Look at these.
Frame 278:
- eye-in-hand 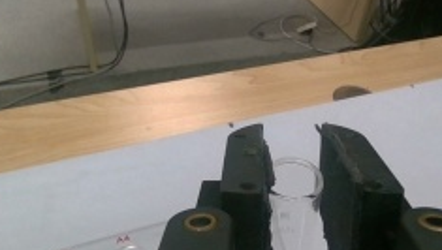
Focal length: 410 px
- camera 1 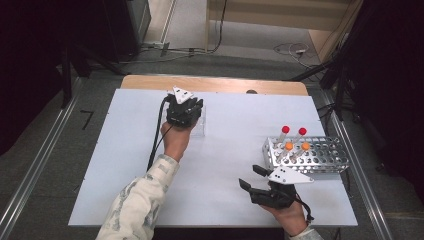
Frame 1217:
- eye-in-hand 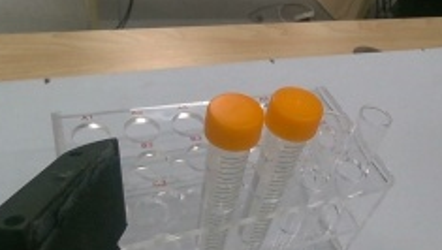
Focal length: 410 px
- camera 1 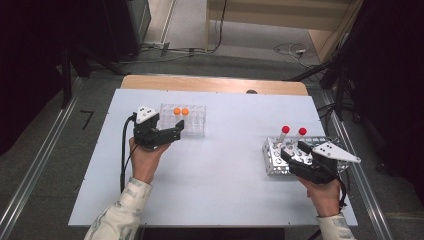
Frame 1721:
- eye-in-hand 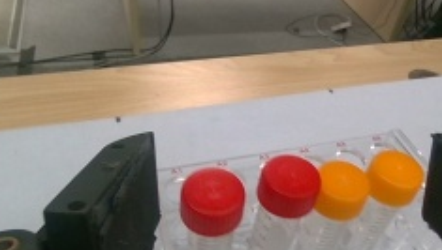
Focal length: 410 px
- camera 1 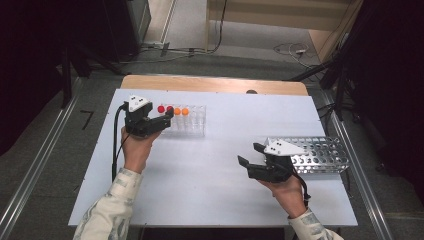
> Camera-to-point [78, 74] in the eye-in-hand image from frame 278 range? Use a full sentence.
As far as I can tell, point [78, 74] in the eye-in-hand image from frame 278 is 1.60 m from the camera.
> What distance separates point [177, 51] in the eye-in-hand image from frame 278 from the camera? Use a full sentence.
Point [177, 51] in the eye-in-hand image from frame 278 sits 1.74 m from the camera.
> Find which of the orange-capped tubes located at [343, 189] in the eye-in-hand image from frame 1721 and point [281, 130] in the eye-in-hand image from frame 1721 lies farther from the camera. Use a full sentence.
Of the two, the orange-capped tubes located at [343, 189] in the eye-in-hand image from frame 1721 and point [281, 130] in the eye-in-hand image from frame 1721, the farther is point [281, 130] in the eye-in-hand image from frame 1721.
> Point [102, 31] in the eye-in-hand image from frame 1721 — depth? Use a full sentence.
The photo places point [102, 31] in the eye-in-hand image from frame 1721 at a depth of 1.79 m.
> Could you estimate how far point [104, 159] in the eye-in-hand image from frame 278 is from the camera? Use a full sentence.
The distance from the camera to point [104, 159] in the eye-in-hand image from frame 278 comes out to 0.31 m.
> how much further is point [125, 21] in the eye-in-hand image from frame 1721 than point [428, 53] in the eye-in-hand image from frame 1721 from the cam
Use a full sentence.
From the camera, point [125, 21] in the eye-in-hand image from frame 1721 is more distant than point [428, 53] in the eye-in-hand image from frame 1721 by 1.35 m.
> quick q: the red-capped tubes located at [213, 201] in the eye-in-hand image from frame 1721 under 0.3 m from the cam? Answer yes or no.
Yes.
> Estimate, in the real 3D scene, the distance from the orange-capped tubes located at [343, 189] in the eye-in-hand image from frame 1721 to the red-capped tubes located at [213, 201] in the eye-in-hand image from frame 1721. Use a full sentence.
The straight-line distance between the orange-capped tubes located at [343, 189] in the eye-in-hand image from frame 1721 and the red-capped tubes located at [213, 201] in the eye-in-hand image from frame 1721 is 0.05 m.
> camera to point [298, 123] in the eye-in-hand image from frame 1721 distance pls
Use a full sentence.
The distance between the lens and point [298, 123] in the eye-in-hand image from frame 1721 is 0.35 m.
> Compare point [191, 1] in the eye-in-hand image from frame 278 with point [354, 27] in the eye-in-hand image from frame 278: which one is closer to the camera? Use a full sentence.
Measured from the camera, the closer of point [191, 1] in the eye-in-hand image from frame 278 and point [354, 27] in the eye-in-hand image from frame 278 is point [354, 27] in the eye-in-hand image from frame 278.
